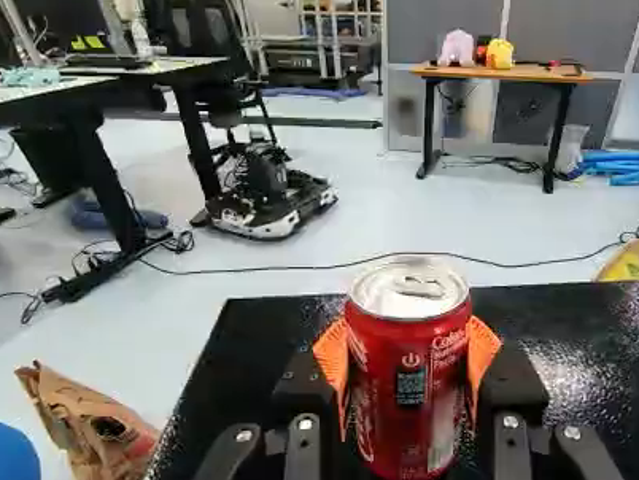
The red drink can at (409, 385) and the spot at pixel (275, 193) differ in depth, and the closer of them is the red drink can at (409, 385).
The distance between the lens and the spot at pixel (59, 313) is one hundred seventy-four centimetres.
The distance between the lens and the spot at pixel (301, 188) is two hundred twenty-three centimetres.
